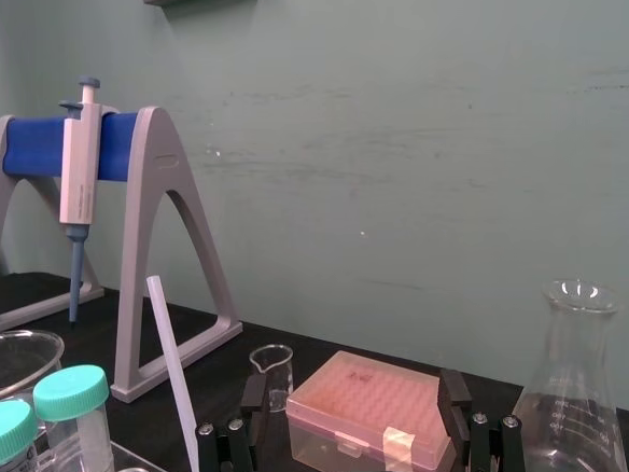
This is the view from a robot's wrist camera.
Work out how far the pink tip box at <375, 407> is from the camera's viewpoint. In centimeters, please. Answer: 30.6 centimeters or so.
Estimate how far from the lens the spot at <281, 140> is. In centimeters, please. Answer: Estimated at 78.4 centimeters.
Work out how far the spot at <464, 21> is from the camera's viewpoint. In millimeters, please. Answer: Around 577 millimeters.
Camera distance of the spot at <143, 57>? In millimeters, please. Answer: Roughly 913 millimeters from the viewpoint.
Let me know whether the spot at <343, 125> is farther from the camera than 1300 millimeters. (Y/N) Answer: N
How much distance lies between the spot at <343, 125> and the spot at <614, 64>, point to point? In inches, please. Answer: Best guess: 15.1 inches.
